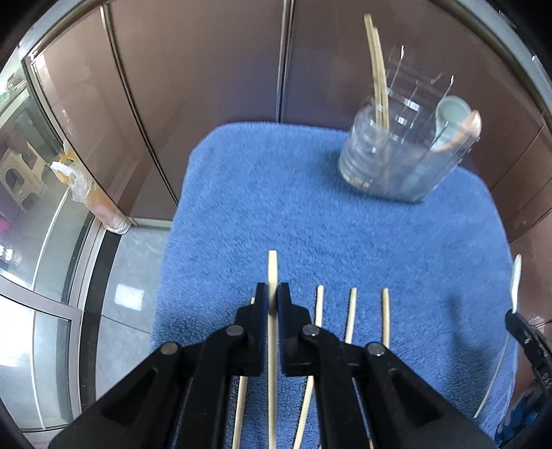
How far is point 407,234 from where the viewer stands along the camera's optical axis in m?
0.22

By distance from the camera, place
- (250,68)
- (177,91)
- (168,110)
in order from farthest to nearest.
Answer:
(168,110), (177,91), (250,68)

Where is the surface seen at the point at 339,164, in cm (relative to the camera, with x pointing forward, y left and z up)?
(24.6, -8.2, 8.4)

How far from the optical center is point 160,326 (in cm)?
16.4

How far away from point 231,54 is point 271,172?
0.18 m

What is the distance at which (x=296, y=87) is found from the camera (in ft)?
0.80

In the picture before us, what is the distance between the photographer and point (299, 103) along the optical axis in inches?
10.60

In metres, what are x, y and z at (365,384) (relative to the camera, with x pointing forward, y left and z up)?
(0.058, -0.034, -0.056)

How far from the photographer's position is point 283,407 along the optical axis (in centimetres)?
13.7

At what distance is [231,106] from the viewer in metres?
0.28

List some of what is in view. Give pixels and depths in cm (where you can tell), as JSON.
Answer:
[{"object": "single bamboo chopstick", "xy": [273, 273], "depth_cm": 12.8}, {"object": "pale spoon", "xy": [452, 121]}, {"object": "blue terry towel", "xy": [311, 214], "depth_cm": 22.5}, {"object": "wire utensil caddy", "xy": [397, 166]}]

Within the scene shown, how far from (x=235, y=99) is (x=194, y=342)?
315mm

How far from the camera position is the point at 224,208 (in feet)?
0.73

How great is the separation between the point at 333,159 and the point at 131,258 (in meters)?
0.76

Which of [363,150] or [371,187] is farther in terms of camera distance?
[371,187]

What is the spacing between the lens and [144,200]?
53.0 centimetres

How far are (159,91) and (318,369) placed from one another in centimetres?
38.0

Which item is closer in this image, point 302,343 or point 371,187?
point 302,343
